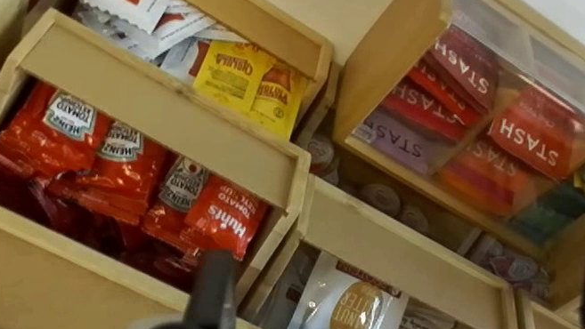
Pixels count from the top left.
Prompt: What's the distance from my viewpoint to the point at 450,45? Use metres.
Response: approx. 0.383 m

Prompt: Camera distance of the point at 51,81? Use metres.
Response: approx. 0.325 m

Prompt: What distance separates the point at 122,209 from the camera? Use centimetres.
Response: approx. 34.1 cm

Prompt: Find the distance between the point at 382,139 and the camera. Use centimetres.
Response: approx. 41.6 cm

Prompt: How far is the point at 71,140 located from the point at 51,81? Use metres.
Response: approx. 0.031 m

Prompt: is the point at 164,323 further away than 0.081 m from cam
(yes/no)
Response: yes

